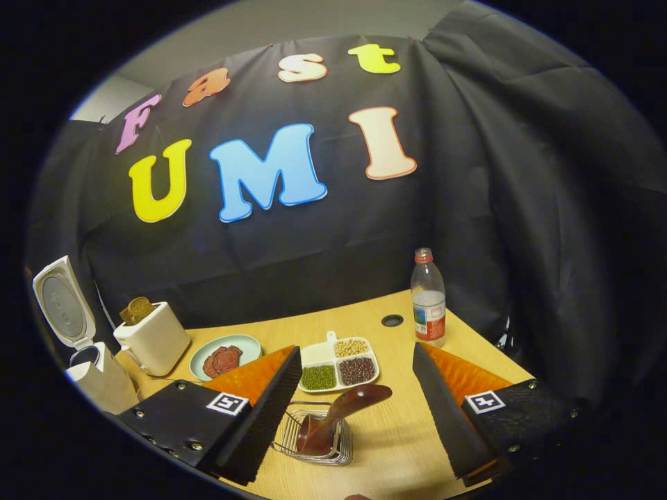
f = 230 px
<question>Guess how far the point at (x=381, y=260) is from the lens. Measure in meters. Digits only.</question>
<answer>0.692</answer>
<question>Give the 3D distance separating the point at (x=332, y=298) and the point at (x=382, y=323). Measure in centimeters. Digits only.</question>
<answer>23.1</answer>
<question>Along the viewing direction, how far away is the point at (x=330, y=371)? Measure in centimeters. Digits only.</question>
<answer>37.1</answer>
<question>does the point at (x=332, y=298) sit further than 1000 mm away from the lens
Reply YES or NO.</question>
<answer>NO</answer>
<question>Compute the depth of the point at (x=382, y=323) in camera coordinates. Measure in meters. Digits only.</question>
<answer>0.518</answer>
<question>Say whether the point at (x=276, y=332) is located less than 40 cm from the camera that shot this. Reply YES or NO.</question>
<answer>NO</answer>
